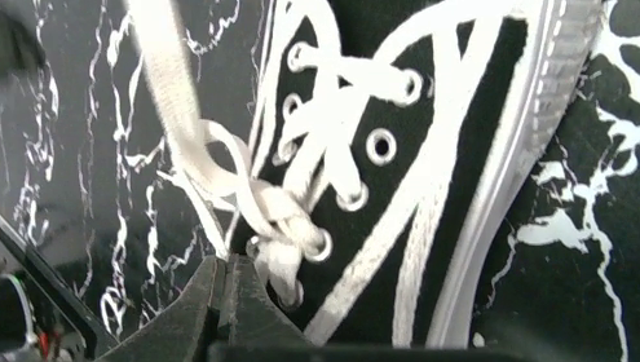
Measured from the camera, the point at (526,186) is 17cm away.
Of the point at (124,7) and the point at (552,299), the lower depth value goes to the point at (552,299).
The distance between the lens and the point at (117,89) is 32cm.
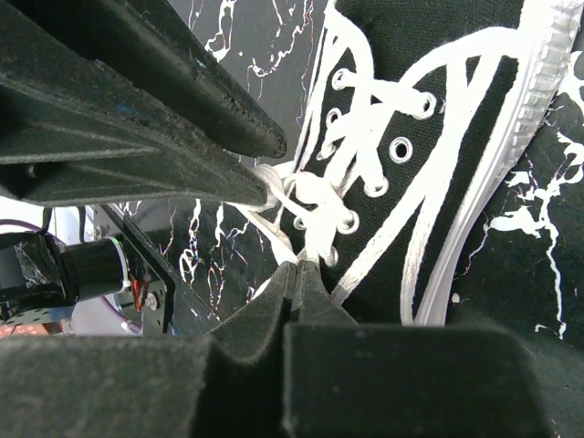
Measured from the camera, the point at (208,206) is 32cm away.
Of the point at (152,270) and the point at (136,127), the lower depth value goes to the point at (136,127).
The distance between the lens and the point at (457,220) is 13cm.
